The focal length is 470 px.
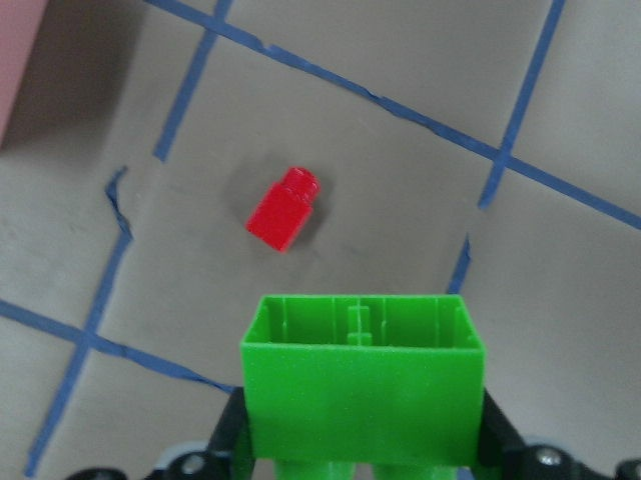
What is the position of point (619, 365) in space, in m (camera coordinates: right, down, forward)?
(0.242, 0.102, 0.377)

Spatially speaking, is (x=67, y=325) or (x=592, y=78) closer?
(x=67, y=325)

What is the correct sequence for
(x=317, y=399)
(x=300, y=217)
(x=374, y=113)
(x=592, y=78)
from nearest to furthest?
(x=317, y=399), (x=300, y=217), (x=374, y=113), (x=592, y=78)

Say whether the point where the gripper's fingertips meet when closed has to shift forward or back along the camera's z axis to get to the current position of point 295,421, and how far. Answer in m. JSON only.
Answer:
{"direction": "back", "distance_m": 0.035}

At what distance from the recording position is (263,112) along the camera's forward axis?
0.339 metres

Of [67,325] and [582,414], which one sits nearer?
[67,325]

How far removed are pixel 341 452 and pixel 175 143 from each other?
26.5 cm

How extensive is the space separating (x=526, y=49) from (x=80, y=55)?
13.02 inches

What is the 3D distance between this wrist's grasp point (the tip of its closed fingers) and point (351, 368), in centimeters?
4.8

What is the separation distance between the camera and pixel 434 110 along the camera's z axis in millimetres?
355

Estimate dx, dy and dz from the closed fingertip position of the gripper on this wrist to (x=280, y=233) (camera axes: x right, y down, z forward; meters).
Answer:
(-0.040, -0.062, 0.151)

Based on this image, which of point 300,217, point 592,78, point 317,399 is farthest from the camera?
point 592,78

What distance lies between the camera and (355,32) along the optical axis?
347 mm

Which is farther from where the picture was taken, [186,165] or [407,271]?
[407,271]

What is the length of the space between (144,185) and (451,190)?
0.742ft

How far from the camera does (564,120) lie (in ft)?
1.213

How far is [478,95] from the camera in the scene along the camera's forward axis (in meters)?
0.360

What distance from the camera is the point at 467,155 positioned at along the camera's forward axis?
0.359m

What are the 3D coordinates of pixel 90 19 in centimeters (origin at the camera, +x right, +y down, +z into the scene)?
(-16.1, -15.4, 32.2)

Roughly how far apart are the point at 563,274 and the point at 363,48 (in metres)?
0.236

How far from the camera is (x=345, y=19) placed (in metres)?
0.346

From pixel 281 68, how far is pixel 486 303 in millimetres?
236

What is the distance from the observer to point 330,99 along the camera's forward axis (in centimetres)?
34.5

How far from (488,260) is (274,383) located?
0.279m

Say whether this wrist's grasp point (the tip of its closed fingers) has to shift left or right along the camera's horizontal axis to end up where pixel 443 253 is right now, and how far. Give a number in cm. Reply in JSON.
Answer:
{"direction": "right", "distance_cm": 8.1}

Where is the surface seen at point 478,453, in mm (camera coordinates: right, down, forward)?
(45, 61, 133)

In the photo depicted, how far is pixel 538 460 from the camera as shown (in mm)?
106
